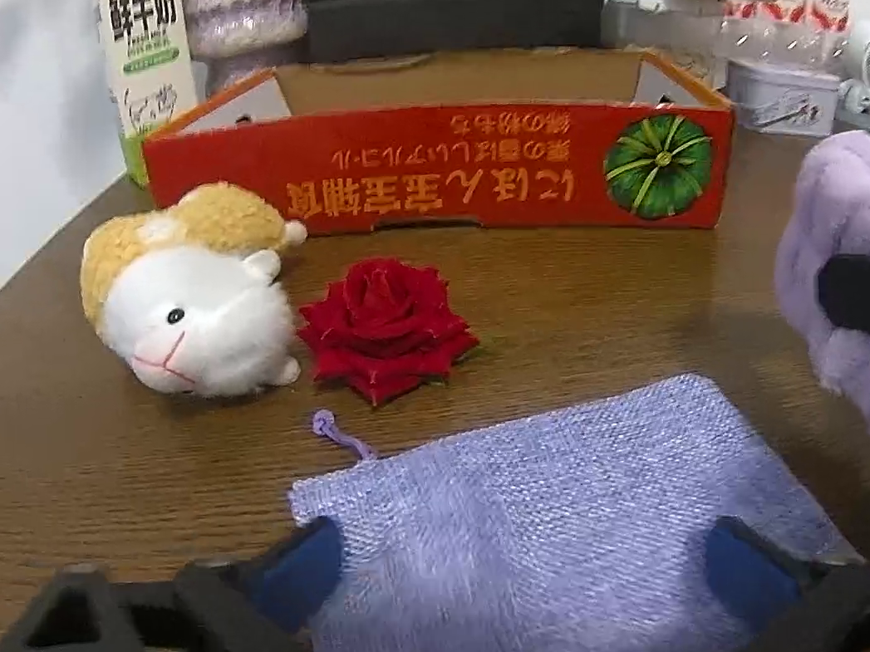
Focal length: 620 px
How about the red fabric rose at 385,331, does it exceed 3 cm across? Write 1 for yes and 0 for no.
1
The red cardboard box at 509,136 from the plush hamster at 181,294, distance in cm? Digits only.
17.7
What's the z-distance of the red fabric rose at 385,331 from the camera in cm? Digits only.
20.0
